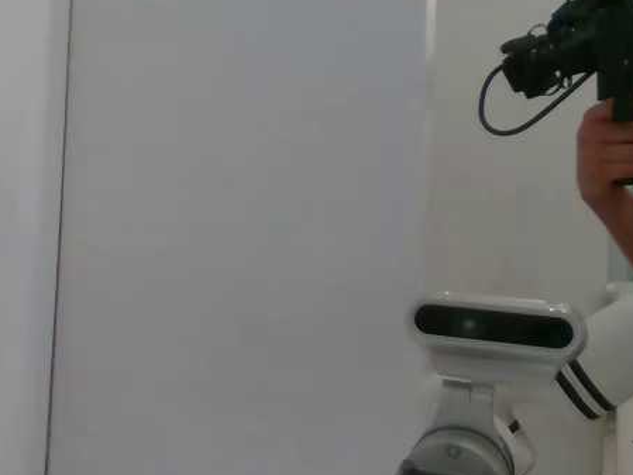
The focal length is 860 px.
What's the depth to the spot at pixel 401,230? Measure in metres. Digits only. 0.821
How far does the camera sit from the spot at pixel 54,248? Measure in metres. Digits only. 0.865
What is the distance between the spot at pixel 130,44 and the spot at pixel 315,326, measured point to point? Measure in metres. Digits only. 0.343
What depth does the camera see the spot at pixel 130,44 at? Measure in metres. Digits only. 0.873
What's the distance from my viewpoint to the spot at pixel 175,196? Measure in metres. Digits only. 0.859
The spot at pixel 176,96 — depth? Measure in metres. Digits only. 0.863
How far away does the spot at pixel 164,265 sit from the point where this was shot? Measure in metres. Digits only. 0.857
